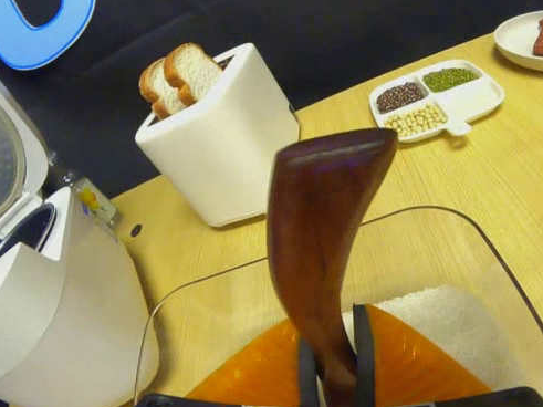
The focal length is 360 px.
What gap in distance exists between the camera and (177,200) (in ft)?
1.839

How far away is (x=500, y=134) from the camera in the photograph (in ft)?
0.985

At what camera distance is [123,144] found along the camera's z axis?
2.314 feet

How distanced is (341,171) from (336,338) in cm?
6.6

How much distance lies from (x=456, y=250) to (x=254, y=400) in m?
0.223

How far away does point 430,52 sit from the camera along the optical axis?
0.589 m

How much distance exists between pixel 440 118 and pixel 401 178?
0.322 ft

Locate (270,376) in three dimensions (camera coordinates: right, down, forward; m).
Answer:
(-0.003, 0.060, 0.096)

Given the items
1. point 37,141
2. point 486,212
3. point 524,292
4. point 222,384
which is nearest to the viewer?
point 222,384

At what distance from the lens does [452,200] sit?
0.285 metres

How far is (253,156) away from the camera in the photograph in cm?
37.1

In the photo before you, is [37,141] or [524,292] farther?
[37,141]

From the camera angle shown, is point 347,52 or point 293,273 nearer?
point 293,273

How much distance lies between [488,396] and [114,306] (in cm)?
30.6

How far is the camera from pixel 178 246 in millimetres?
467

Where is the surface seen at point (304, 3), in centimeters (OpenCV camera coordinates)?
(4.6, -39.5, 52.9)

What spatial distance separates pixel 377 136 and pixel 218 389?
0.089 meters

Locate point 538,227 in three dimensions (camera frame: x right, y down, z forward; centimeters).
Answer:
(20.0, 2.9, 21.5)

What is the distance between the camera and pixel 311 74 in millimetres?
626

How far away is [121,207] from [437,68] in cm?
63.5

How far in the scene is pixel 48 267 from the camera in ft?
0.759

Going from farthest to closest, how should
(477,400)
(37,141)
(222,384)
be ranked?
(37,141) → (222,384) → (477,400)
